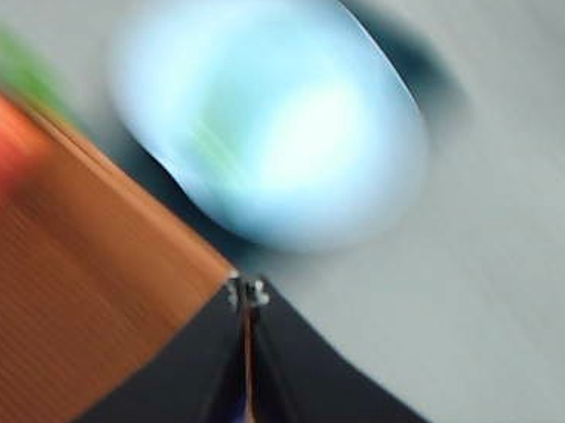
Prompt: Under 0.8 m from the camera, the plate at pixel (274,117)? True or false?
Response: true

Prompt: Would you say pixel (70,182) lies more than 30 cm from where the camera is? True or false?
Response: true

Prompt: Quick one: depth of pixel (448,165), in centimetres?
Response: 53.3 cm

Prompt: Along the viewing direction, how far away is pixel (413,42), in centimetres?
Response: 59.3 cm

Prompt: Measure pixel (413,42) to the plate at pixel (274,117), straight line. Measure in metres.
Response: 0.146 m

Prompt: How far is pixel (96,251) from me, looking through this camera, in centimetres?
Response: 46.9 cm

